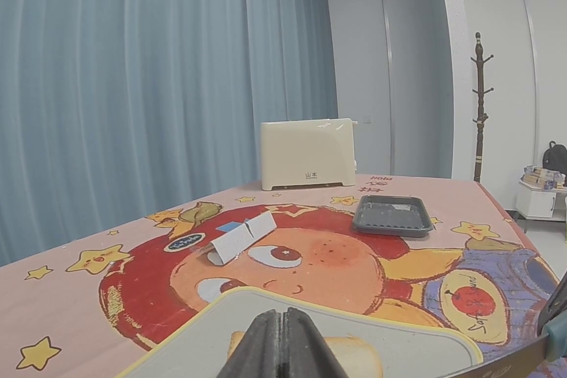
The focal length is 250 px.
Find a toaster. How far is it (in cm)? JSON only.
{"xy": [308, 152], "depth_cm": 56.1}
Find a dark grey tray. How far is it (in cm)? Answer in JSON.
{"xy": [380, 214], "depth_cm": 36.0}
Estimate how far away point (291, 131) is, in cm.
55.2
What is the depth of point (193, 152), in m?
1.159
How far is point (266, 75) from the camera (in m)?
1.590
